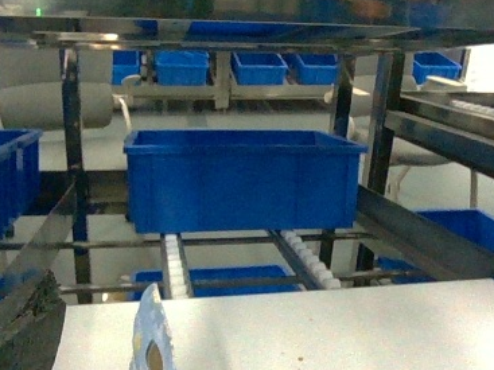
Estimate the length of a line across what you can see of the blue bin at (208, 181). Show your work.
Physical span ≈ 42.1 cm
Opposite edges: (128, 181), (357, 181)
Span in pixels = 357 - 128 = 229 px
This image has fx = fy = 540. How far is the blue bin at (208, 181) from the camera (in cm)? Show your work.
Distance from the camera = focal length * physical span / span in pixels = 540 * 42.1 / 229 = 99.3 cm
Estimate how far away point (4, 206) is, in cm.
92.3
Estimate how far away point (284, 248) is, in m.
0.993
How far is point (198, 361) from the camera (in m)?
0.541
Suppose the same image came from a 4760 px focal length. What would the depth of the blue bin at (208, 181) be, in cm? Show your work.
Distance from the camera = focal length * physical span / span in pixels = 4760 * 42.1 / 229 = 875.1 cm
